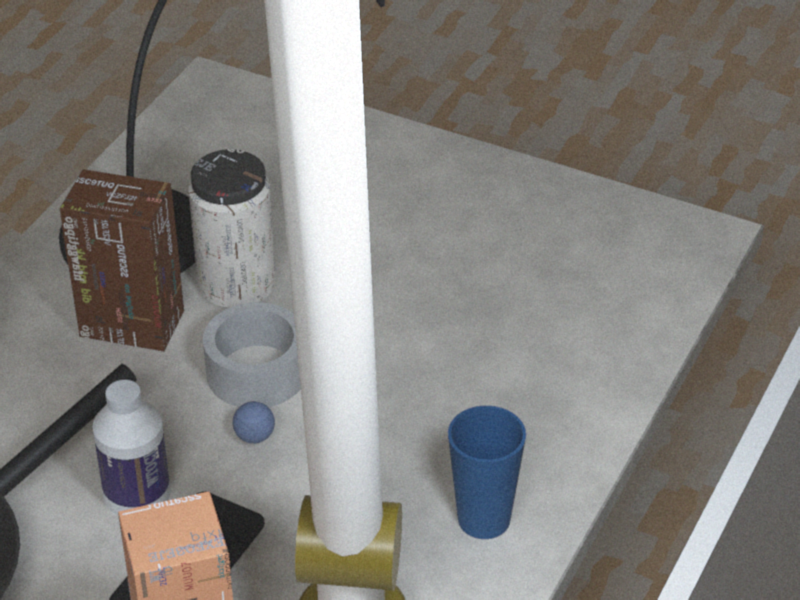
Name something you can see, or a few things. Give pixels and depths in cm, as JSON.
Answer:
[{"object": "cup", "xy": [485, 468], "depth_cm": 172.8}]

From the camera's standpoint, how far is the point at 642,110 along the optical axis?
3697 mm

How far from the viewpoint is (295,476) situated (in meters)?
1.86

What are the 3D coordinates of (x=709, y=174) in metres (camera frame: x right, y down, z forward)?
(0.547, -0.222, 3.558)

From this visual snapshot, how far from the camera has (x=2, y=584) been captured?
68.22 inches

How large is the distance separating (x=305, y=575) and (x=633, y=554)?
1361 mm

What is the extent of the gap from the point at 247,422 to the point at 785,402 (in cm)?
50.6

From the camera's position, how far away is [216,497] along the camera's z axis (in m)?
1.83

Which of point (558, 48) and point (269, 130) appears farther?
point (558, 48)

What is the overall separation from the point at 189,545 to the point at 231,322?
457 mm

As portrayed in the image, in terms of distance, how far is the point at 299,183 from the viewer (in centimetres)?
129.2

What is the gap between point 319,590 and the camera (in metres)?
1.67

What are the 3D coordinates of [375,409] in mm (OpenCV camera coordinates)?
(-18, 82, 1500)

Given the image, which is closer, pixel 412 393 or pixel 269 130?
pixel 412 393

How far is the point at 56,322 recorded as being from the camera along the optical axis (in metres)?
2.02

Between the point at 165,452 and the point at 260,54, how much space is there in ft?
6.93

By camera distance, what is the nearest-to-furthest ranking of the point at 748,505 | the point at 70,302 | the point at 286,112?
the point at 286,112 < the point at 748,505 < the point at 70,302

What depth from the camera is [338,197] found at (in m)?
1.30
